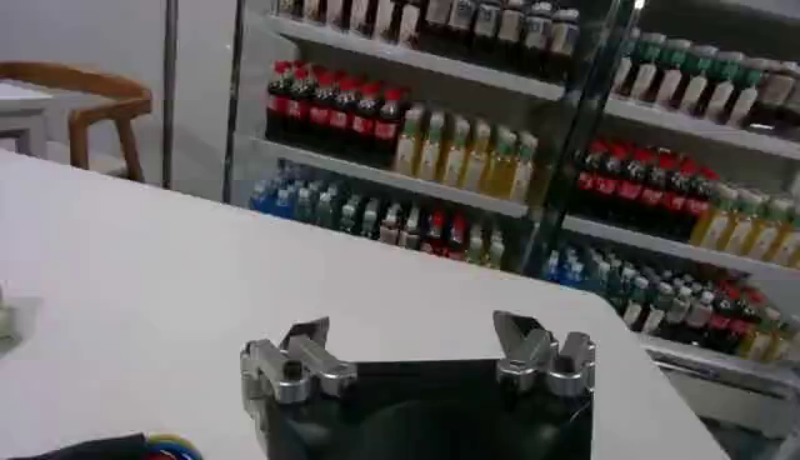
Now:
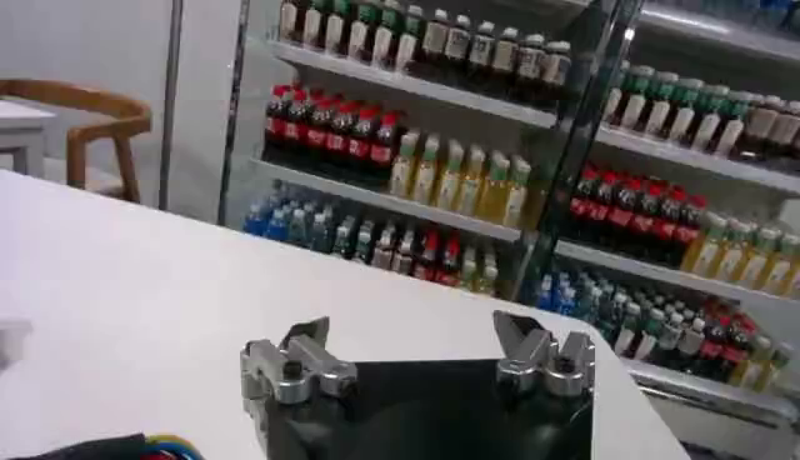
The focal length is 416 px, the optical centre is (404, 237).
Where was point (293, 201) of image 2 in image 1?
[297, 181]
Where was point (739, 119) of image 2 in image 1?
[753, 87]
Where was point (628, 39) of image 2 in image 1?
[638, 7]
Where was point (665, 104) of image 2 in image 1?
[677, 73]
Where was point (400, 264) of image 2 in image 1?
[406, 241]
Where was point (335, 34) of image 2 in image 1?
[336, 7]
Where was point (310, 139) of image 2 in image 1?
[313, 117]
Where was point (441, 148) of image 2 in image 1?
[447, 123]
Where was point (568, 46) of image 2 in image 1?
[576, 14]
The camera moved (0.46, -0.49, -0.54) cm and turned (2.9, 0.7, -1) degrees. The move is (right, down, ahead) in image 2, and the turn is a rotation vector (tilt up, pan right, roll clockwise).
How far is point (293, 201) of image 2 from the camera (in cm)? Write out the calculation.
In image 1: (297, 181)
Lens distortion: small
With the camera's turn undone = (297, 181) rotated by (-2.9, -0.7, 1) degrees = (293, 200)
Parallax in y = 200 - 201 = -1 px, too small to triangulate
Estimated depth ~ 149.2 cm
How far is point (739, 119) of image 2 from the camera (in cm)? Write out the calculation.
In image 1: (753, 87)
Lens distortion: small
With the camera's turn undone = (753, 87) rotated by (-2.9, -0.7, 1) degrees = (741, 118)
Parallax in x = 741 - 739 = 2 px, too small to triangulate
Estimated depth ~ 120.2 cm
